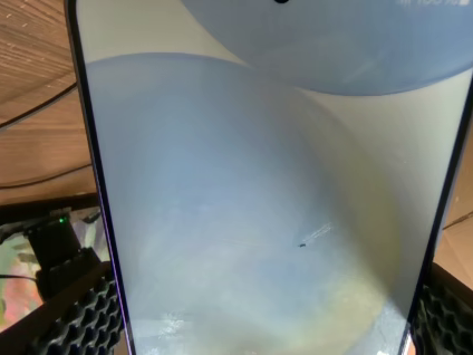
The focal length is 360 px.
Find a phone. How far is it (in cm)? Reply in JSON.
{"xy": [280, 72], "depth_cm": 6.7}
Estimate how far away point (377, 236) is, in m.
0.080
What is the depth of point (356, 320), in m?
0.091
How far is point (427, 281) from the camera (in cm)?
7.9
